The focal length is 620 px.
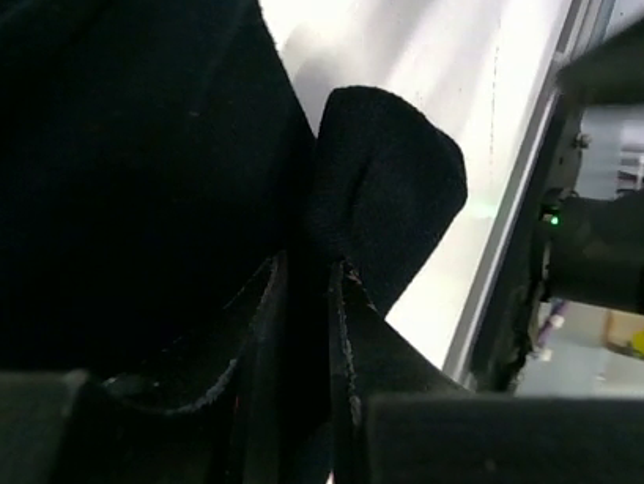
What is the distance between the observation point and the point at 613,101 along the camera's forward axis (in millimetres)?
123

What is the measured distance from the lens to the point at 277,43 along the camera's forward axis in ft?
0.496

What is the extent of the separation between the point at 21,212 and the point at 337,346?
50 millimetres

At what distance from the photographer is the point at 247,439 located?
88 mm

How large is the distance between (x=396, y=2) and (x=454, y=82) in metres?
0.062

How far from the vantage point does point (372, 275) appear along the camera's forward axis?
148mm

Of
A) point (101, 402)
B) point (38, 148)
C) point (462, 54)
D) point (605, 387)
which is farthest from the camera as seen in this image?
point (605, 387)

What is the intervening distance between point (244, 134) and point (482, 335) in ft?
0.762

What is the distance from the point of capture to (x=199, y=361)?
0.284 feet

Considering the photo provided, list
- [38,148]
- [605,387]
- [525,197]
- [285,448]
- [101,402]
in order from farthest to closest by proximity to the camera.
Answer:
[605,387] → [525,197] → [285,448] → [38,148] → [101,402]

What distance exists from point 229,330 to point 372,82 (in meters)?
0.118

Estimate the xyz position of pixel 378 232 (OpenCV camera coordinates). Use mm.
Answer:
(13, -2, 146)

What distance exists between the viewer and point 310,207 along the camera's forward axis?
0.138 metres

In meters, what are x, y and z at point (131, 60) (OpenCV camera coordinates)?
(-0.030, -0.029, 0.097)

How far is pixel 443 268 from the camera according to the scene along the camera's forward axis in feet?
0.893

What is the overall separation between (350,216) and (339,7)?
68 mm

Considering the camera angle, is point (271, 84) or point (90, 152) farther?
point (271, 84)

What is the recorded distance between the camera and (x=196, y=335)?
0.097m

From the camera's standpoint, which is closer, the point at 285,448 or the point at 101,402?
the point at 101,402

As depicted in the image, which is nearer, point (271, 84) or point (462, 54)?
point (271, 84)

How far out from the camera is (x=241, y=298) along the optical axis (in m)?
0.115

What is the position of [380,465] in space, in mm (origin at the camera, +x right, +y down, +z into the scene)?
(3, 12, 34)
